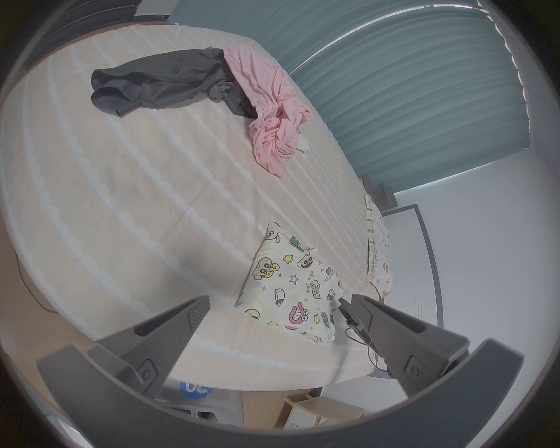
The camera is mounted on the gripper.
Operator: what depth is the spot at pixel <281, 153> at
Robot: Depth: 14.6in.
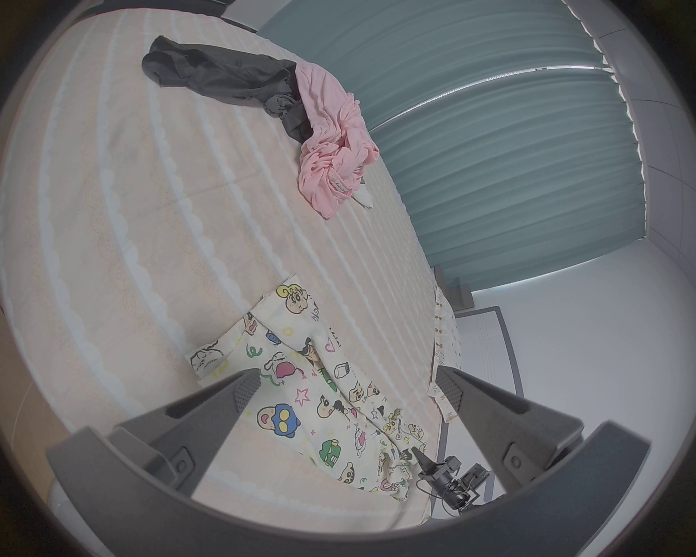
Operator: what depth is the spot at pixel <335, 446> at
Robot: Depth: 9.1in.
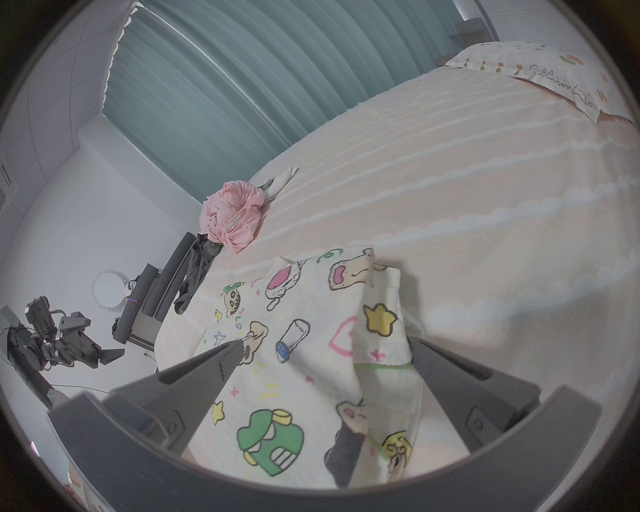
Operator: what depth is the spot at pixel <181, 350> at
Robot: Depth: 13.5in.
